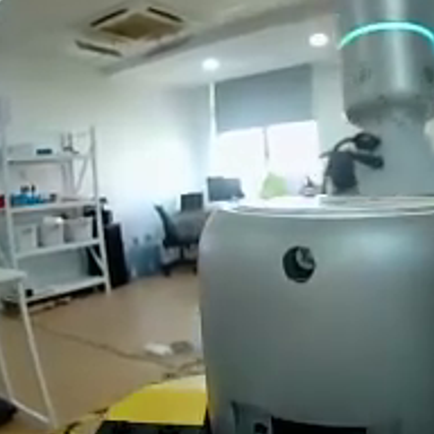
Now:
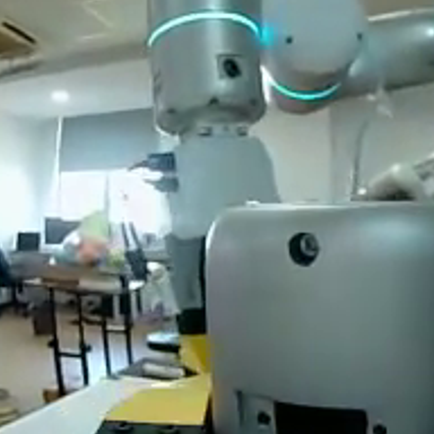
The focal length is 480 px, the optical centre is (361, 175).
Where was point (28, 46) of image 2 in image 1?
[174, 25]
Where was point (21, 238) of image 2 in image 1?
[185, 199]
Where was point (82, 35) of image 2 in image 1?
[227, 8]
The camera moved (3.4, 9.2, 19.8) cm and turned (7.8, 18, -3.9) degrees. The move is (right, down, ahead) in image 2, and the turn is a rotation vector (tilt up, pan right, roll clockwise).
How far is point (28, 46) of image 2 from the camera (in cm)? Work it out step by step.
Same point in image 1: (174, 25)
Lens distortion: too large to triangulate
Estimated depth ≈ 343.0 cm
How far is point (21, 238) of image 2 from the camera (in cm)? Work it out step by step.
Same point in image 1: (185, 199)
Lens distortion: too large to triangulate
Estimated depth ≈ 472.4 cm
